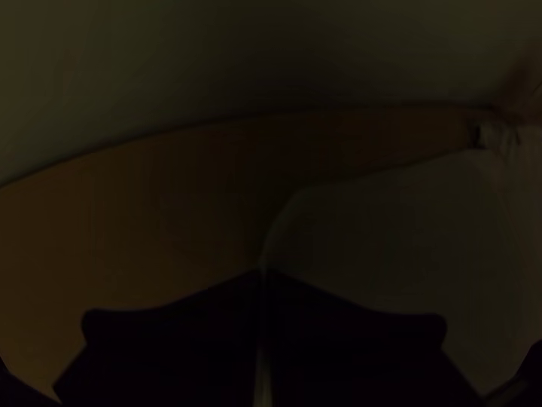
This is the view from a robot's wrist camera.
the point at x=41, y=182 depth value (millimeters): 172
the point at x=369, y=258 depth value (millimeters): 167
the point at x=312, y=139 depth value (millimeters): 239
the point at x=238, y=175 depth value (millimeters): 208
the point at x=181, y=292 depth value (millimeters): 159
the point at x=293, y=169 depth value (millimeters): 219
